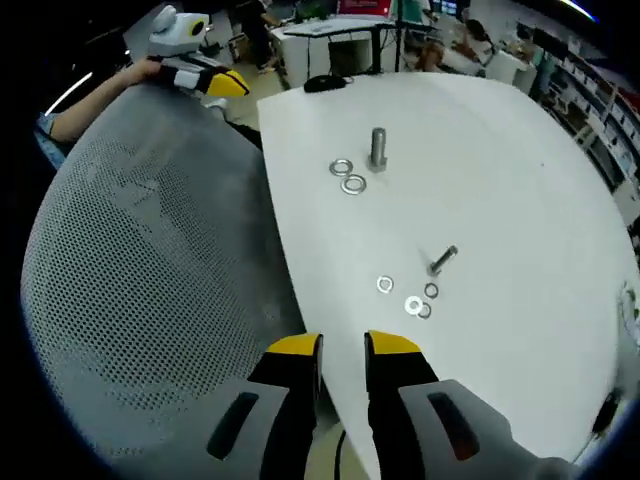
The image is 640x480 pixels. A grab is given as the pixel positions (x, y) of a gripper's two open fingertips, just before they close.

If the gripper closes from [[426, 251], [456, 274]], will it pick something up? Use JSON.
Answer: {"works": true}

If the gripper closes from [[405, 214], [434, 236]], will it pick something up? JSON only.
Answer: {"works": false, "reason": "misses"}

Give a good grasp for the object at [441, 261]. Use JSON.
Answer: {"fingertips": [[424, 243], [460, 279]]}

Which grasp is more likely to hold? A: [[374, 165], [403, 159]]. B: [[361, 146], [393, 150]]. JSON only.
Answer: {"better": "B", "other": "misses"}

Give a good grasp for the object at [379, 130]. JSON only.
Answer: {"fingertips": [[367, 153], [388, 142]]}

